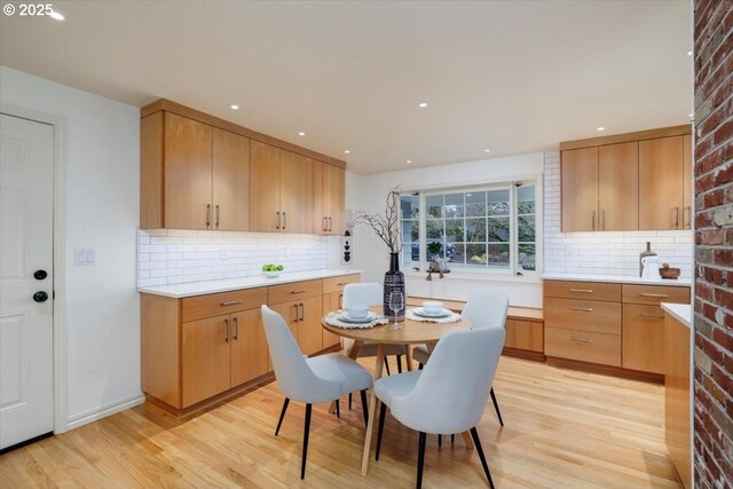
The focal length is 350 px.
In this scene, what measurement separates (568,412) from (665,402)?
714mm

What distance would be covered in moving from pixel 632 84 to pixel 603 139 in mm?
1324

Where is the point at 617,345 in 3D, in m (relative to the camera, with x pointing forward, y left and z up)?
(3.30, -2.39, -0.96)

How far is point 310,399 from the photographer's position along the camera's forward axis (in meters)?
1.95

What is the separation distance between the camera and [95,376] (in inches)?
100

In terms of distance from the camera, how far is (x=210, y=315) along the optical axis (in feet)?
8.82

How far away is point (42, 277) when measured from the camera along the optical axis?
230cm

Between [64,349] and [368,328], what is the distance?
2.11 meters

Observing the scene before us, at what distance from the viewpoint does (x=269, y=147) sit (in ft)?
11.7

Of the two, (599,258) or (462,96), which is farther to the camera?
(599,258)

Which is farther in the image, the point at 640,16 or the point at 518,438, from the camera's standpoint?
the point at 518,438

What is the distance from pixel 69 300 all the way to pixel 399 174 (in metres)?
3.96

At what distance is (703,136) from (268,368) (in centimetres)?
326

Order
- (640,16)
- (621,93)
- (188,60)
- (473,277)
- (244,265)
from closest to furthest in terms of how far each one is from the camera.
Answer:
(640,16) < (188,60) < (621,93) < (244,265) < (473,277)

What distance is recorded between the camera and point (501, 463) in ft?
6.61

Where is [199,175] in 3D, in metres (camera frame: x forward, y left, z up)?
(2.91, 1.40, 0.58)

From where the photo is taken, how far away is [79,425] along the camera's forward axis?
7.97ft

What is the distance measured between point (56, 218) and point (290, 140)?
2090mm

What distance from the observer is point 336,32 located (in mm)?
1811

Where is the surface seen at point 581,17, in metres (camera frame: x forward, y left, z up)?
(1.69, -1.05, 1.11)

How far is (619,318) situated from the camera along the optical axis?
3.30 m

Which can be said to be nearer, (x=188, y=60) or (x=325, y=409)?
(x=188, y=60)

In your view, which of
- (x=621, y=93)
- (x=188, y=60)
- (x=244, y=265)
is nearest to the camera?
(x=188, y=60)
